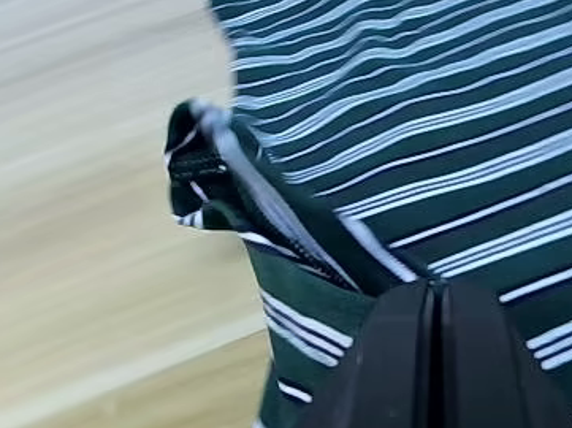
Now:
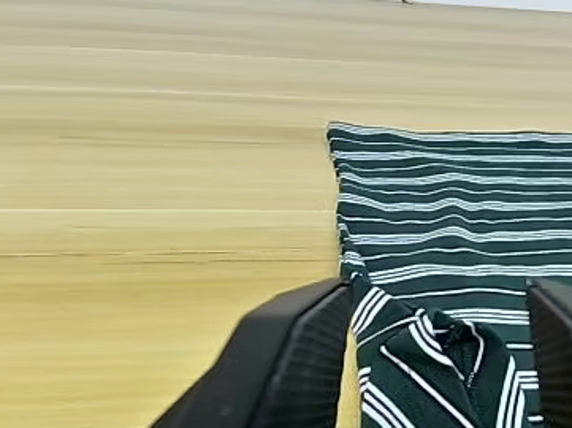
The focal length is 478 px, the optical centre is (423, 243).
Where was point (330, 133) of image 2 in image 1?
[213, 4]
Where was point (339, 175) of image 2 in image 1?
[233, 44]
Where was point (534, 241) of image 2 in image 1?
[469, 33]
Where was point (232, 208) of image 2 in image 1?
[124, 118]
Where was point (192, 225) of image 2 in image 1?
[85, 149]
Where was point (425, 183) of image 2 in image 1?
[332, 18]
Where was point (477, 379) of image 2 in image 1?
moved
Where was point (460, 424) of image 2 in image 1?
moved
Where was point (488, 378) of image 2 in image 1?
moved
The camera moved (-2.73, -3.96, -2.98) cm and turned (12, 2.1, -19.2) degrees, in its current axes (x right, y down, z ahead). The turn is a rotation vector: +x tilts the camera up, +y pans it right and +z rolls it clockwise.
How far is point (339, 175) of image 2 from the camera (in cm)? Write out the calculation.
Match in image 1: (233, 44)
Lens distortion: small
Corrected for the turn = (233, 44) rotated by (-12, -2.1, 19.2) degrees = (283, 100)
Shift in y = 100 - 175 = -75 px
Pixels from centre = 100 - 243 = -143 px
Depth = (focal length × move down - pixels from centre × move ahead) / shift = (478 × (-3.96) - (-143) × (-2.98)) / (-75) = (-1892.88 - 426.14) / (-75) = -2319.02 / (-75) = 30.9 cm
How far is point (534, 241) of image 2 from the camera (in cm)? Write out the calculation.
Match in image 1: (469, 33)
Lens distortion: small
Corrected for the turn = (469, 33) rotated by (-12, -2.1, 19.2) degrees = (495, 164)
Shift in y = 164 - 241 = -77 px
Pixels from centre = 164 - 243 = -79 px
Depth = (focal length × move down - pixels from centre × move ahead) / shift = (478 × (-3.96) - (-79) × (-2.98)) / (-77) = (-1892.88 - 235.42) / (-77) = -2128.3 / (-77) = 27.6 cm
